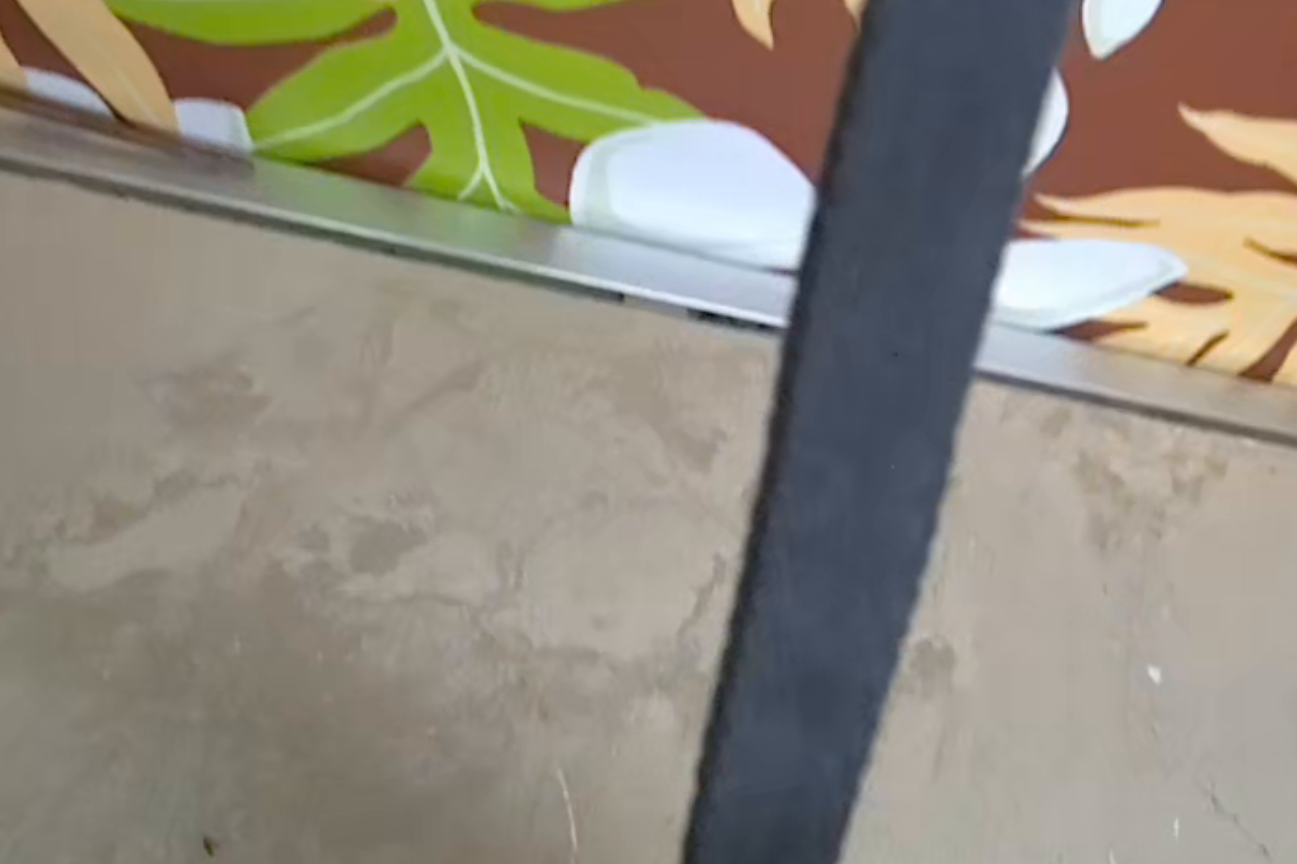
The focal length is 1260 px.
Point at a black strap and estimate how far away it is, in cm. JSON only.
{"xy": [760, 808], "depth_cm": 8.1}
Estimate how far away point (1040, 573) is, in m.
0.417
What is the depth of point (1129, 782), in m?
0.390
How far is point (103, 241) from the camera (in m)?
0.372
